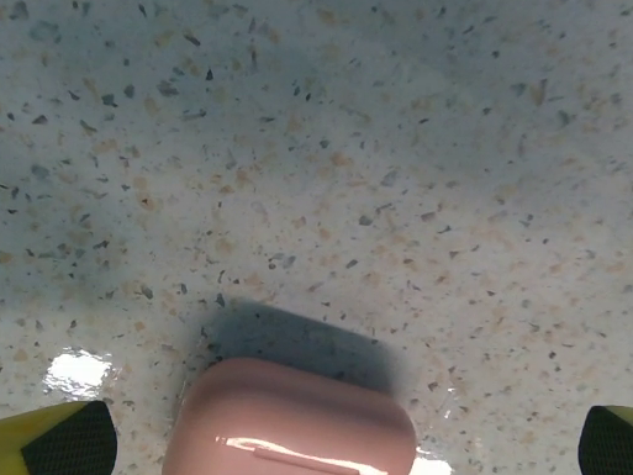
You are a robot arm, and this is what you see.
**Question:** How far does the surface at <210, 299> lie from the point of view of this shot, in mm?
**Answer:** 118 mm

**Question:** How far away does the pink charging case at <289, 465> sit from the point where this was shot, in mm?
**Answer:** 108 mm

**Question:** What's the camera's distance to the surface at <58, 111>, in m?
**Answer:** 0.104 m

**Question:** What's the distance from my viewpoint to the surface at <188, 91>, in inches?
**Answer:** 4.2 in

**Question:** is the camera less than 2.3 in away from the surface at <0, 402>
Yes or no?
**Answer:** no

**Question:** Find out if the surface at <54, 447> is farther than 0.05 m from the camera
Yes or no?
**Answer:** yes

